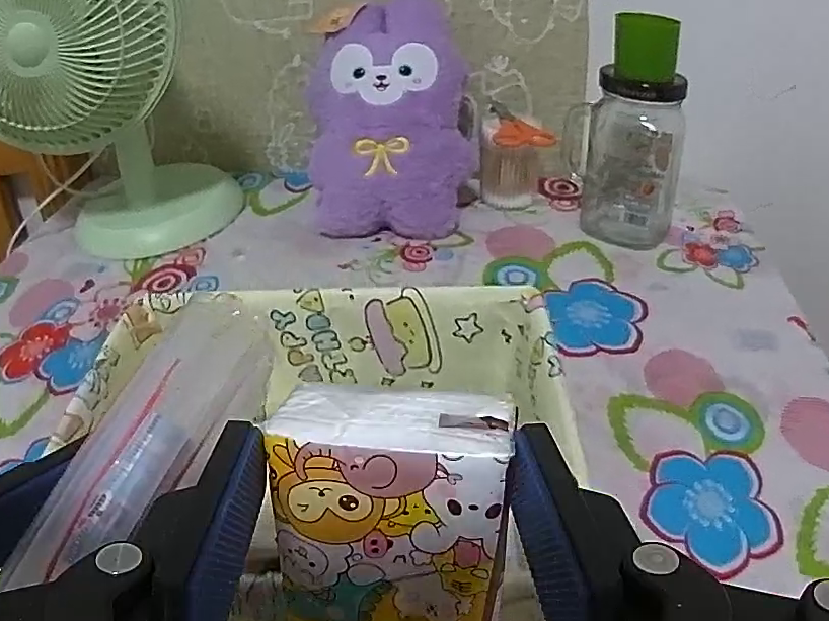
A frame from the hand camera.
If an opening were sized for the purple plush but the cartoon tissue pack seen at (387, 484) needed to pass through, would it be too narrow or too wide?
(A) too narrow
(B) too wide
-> (B) too wide
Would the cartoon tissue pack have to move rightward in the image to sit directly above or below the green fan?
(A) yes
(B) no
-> (B) no
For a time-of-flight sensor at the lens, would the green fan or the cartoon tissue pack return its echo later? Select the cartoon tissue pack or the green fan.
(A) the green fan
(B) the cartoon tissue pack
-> (A) the green fan
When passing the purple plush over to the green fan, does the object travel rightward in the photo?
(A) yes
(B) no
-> (B) no
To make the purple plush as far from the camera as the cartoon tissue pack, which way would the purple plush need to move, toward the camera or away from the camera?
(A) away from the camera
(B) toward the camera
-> (B) toward the camera
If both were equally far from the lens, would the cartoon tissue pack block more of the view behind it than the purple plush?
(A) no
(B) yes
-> (A) no
